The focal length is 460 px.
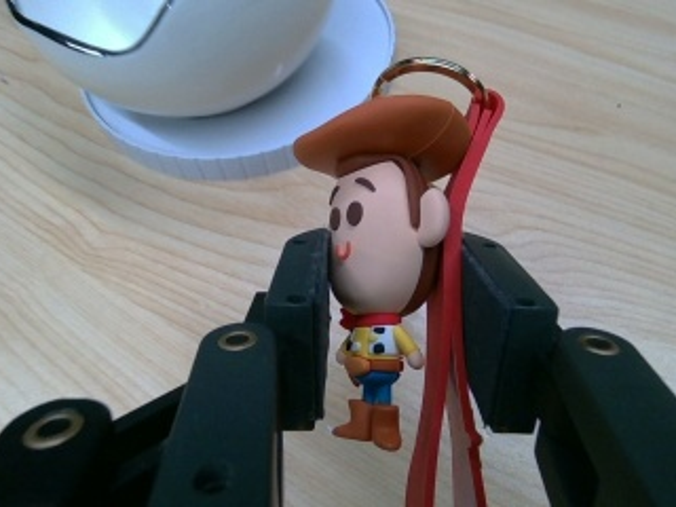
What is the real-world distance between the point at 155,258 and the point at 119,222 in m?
0.03

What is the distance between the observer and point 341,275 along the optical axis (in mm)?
96

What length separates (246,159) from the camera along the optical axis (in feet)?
0.69

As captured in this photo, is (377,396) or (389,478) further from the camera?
(389,478)

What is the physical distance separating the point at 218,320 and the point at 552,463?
5.60 inches

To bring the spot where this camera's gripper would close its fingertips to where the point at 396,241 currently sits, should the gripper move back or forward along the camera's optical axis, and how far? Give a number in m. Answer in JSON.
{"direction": "back", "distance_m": 0.020}

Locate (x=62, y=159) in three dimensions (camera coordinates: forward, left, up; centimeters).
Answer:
(23.4, 13.8, 4.7)

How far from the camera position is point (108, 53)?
16.1 cm

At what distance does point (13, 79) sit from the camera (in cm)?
26.7

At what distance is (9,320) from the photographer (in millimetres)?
192

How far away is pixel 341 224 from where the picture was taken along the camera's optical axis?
98mm

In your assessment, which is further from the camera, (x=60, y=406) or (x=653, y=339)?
(x=653, y=339)

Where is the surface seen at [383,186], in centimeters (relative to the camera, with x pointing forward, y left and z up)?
(9.4, -0.9, 1.4)

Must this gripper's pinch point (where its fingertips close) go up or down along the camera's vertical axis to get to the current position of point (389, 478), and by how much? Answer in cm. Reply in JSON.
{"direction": "down", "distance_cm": 6.9}

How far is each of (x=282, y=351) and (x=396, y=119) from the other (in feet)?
0.17

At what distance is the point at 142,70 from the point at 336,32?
0.388ft

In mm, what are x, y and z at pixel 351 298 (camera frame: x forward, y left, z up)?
(95, -3, -9)

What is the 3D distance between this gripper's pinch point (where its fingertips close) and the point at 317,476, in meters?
0.08

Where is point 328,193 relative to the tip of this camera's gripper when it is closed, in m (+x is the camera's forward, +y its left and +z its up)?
(0.100, 0.016, 0.034)

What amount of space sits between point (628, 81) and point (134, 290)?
262 millimetres

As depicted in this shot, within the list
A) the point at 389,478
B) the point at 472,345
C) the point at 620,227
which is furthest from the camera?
the point at 620,227

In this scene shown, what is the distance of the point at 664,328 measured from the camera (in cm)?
17.0

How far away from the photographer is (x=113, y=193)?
0.22 m

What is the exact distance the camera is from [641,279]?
0.18 m

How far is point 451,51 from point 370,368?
0.22 m

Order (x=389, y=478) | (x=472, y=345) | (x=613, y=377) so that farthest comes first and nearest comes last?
1. (x=389, y=478)
2. (x=472, y=345)
3. (x=613, y=377)

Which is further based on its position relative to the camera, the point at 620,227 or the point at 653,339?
the point at 620,227
